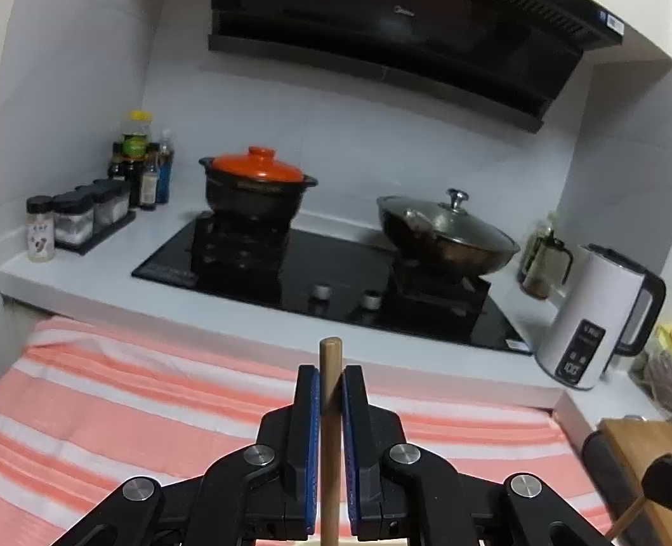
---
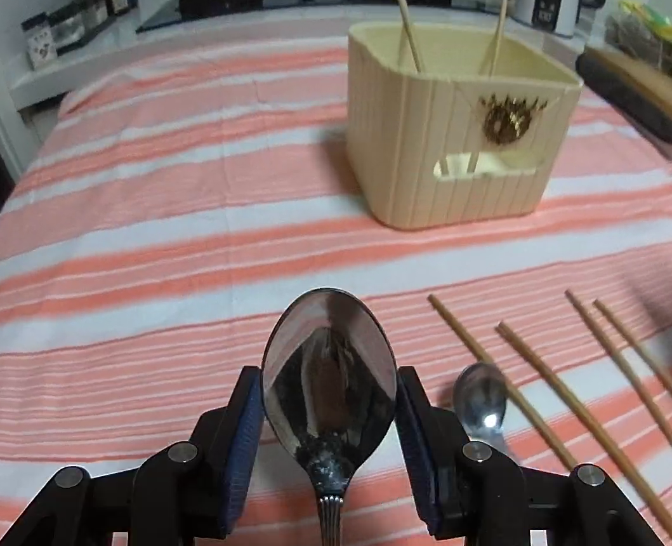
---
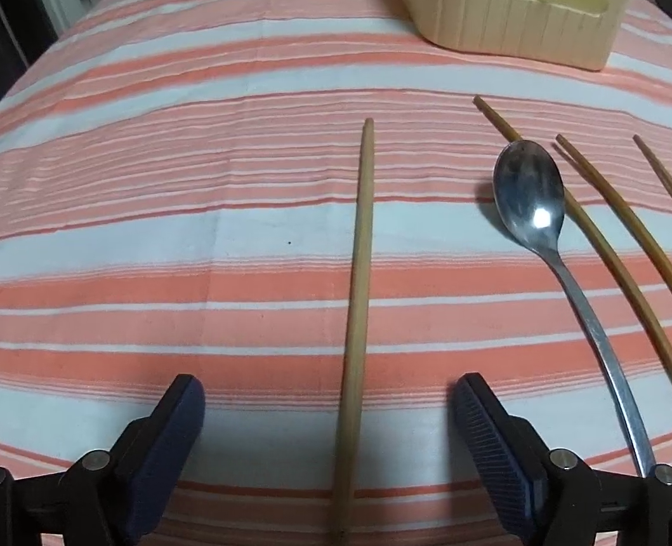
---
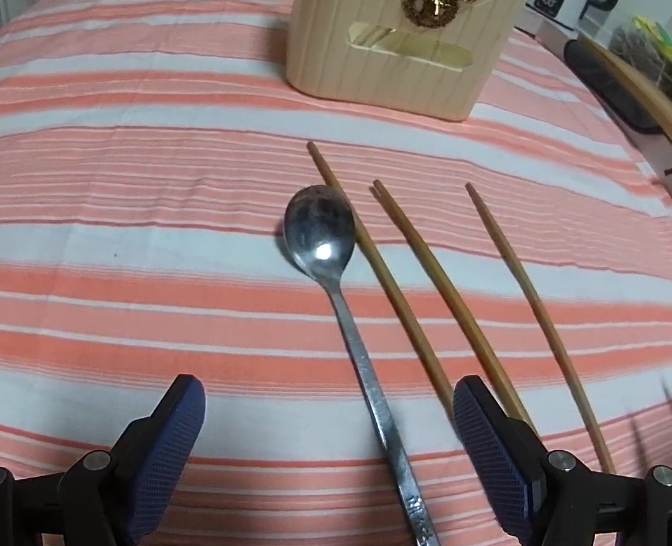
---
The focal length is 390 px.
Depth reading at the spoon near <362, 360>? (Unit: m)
Close to 0.167 meters.
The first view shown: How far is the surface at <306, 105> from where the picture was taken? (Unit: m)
About 1.007 meters.
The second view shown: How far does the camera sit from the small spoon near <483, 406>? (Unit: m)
I'd say 0.191 meters.
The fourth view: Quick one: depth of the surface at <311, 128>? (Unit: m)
The depth is 0.253 meters.
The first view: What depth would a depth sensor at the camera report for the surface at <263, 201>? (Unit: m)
0.735 meters.
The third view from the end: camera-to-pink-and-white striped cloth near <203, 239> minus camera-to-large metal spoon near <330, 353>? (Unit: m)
Something like 0.180 meters.
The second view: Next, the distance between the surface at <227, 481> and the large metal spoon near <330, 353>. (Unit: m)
Looks like 0.048 meters.
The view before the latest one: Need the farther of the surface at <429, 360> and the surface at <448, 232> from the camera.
Looks like the surface at <448, 232>.
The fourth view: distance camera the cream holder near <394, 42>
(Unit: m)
The camera is 0.243 meters from the cream holder near <394, 42>.
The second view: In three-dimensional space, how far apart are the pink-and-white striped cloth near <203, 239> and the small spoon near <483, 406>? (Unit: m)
I'd say 0.227 meters.
